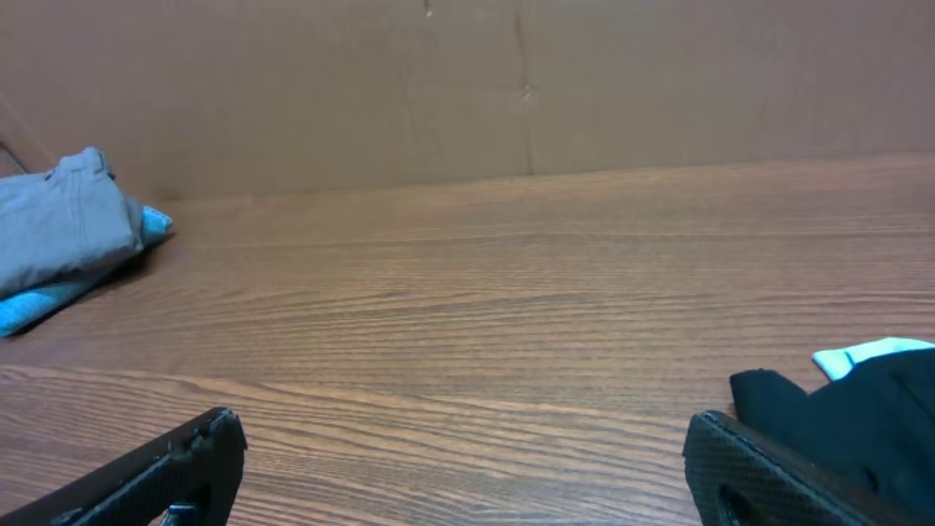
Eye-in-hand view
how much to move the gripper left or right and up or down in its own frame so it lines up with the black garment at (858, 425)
right: 19.9 centimetres, then down: 10.3 centimetres
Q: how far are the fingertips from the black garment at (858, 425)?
25.0 centimetres
